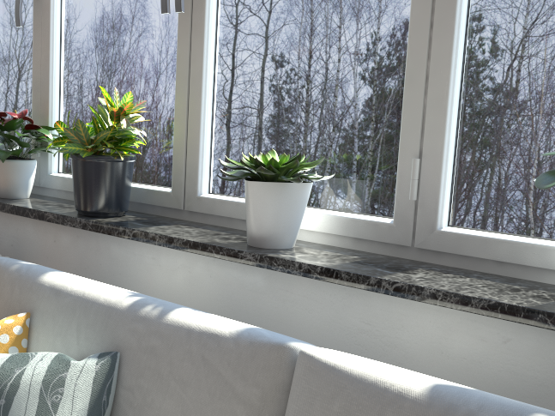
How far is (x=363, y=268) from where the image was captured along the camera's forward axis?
164cm

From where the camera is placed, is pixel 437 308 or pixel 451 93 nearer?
pixel 437 308

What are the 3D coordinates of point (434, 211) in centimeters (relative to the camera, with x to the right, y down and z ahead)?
(35, 1, 174)

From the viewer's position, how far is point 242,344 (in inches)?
55.3

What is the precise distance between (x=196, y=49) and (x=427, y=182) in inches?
32.3

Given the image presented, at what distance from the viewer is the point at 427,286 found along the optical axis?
1.50 metres

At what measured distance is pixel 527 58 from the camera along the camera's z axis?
1636 mm

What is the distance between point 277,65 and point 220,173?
360 millimetres

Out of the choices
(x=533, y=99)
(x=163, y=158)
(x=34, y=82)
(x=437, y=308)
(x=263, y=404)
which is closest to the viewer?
(x=263, y=404)

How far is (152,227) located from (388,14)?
822 mm

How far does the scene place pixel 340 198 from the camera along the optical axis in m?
1.95

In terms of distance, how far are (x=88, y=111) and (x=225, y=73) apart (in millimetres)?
644

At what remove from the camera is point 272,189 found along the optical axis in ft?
5.89

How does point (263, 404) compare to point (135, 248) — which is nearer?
point (263, 404)

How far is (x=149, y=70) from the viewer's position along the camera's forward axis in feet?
7.79

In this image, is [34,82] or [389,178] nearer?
[389,178]

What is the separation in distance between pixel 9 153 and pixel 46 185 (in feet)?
0.92

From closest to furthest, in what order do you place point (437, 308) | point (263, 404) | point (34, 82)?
point (263, 404) → point (437, 308) → point (34, 82)

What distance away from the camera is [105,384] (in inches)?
58.6

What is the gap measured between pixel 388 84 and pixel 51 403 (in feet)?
3.46

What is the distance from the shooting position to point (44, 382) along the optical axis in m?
1.46

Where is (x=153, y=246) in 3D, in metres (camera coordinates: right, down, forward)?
(-0.33, 0.10, 2.02)

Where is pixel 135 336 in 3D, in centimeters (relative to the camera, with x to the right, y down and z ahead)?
(-29, 27, 155)
